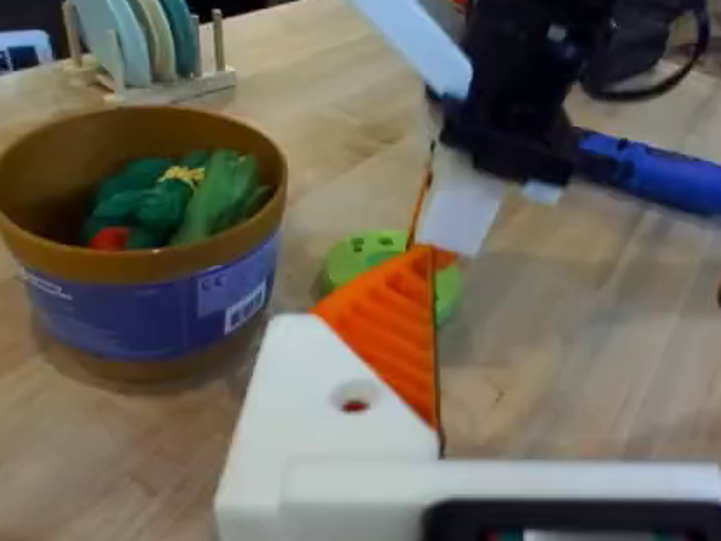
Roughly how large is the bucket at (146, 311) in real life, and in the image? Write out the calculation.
Actual size ≈ 15.6 cm
Edge pixels: (136, 108), (136, 382)
Size in pixels = 382 - 108 = 274 px
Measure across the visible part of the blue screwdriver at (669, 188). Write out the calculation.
Actual size ≈ 4.6 cm
Edge pixels: (665, 206), (679, 155)
Size in pixels = √((679 - 665)² + (206 - 155)²) = 53 px
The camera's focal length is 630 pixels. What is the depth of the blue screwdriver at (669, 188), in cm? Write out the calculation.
Distance from the camera = focal length · actual size / size in pixels = 630 · 4.6 / 53 = 54.7 cm
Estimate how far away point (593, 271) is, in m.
0.478
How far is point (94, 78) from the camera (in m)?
0.575
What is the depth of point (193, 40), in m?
0.560
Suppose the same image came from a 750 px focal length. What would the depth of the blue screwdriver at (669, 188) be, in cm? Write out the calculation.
Distance from the camera = focal length · actual size / size in pixels = 750 · 4.6 / 53 = 65.1 cm
